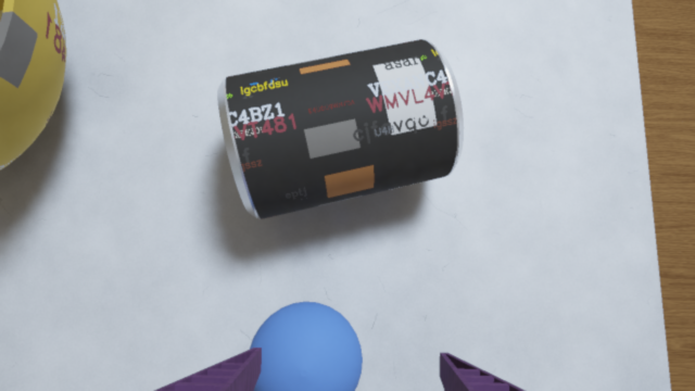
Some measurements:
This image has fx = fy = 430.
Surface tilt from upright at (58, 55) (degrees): 16
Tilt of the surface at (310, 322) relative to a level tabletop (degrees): 48
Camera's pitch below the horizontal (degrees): 79
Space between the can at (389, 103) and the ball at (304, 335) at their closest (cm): 4.5
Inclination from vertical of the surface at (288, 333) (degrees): 52
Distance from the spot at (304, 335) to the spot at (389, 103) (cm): 11.1
